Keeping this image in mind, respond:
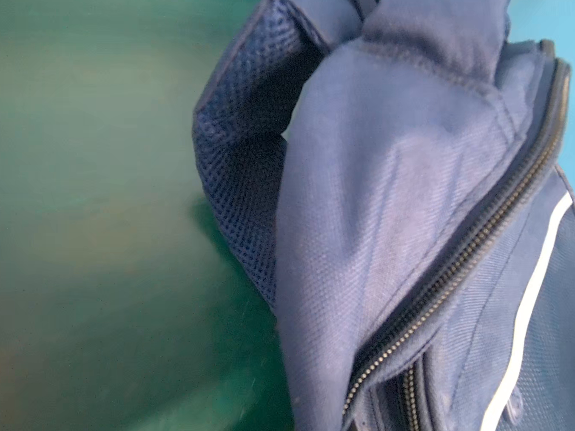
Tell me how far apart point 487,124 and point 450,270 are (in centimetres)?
3.7

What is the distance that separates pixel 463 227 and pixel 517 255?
0.282 ft

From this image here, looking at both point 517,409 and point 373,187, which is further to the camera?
point 517,409

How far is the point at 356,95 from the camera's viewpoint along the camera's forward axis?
69 millimetres

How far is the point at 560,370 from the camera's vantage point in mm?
153

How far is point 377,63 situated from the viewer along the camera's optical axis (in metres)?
0.071

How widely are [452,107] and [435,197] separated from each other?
21 mm

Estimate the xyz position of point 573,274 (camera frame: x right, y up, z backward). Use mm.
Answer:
(222, -42, -190)

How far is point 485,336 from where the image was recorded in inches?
4.35

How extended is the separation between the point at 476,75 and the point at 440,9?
0.056 ft

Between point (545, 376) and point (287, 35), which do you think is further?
point (545, 376)

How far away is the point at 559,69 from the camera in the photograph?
0.286 ft

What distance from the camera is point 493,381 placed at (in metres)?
0.110

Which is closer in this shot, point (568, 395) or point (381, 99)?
point (381, 99)

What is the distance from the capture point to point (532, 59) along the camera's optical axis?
8.4 centimetres

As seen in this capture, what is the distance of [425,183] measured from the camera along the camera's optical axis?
69mm

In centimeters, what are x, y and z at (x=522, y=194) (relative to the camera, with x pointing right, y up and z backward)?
(6.4, 0.6, -7.1)

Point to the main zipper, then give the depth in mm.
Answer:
(471, 240), 72 mm
